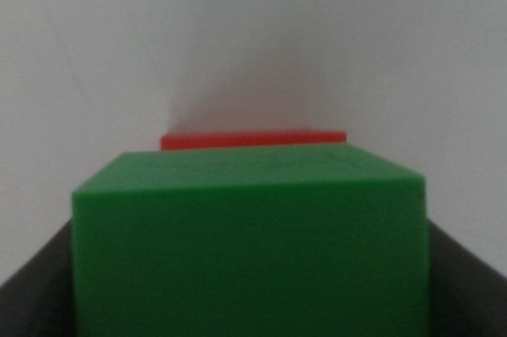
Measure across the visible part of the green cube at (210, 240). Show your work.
Real size ≈ 5.5 cm
Edge pixels: (74, 240), (426, 240)
Apparent size = 426 - 74 = 352 px
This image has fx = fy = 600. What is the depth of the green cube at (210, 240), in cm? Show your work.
Distance from the camera = focal length * real size / apparent size = 600 * 5.5 / 352 = 9.4 cm
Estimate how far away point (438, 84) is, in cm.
20.6
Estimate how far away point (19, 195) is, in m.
0.20
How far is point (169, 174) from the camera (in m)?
0.11
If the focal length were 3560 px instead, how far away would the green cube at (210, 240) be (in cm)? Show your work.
Distance from the camera = focal length * real size / apparent size = 3560 * 5.5 / 352 = 55.6 cm
